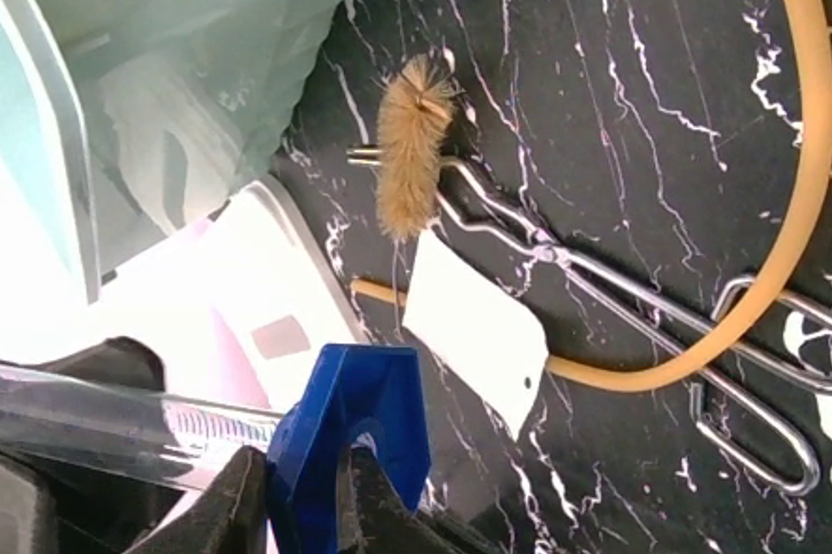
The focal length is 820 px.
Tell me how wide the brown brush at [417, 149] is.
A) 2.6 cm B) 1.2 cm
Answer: A)
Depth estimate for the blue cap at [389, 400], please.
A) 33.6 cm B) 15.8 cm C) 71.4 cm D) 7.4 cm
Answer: B)
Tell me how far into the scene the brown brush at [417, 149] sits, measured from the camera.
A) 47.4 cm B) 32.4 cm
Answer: B)
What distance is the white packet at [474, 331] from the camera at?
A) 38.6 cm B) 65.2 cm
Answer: A)
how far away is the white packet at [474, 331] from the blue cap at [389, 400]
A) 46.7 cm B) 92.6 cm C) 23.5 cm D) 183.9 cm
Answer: C)
